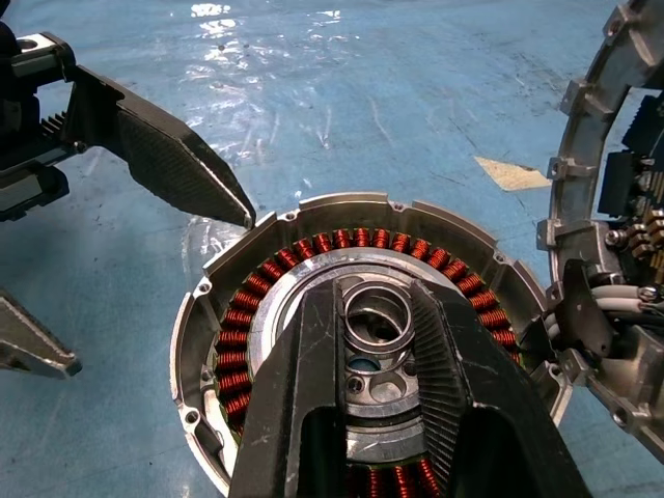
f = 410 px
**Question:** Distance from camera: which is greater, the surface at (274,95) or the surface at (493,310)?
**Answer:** The surface at (274,95)

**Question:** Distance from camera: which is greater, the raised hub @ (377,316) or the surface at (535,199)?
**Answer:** The surface at (535,199)

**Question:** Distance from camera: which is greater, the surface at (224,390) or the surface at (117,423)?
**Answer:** The surface at (117,423)

